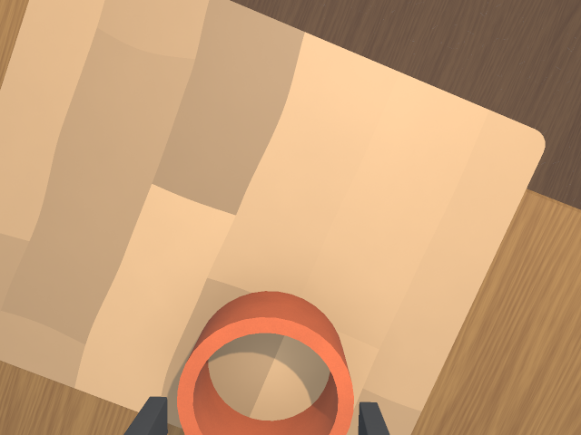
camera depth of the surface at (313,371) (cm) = 31
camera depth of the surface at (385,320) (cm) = 30
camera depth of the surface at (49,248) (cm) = 30
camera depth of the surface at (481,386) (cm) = 31
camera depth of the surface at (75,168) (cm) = 29
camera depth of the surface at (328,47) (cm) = 28
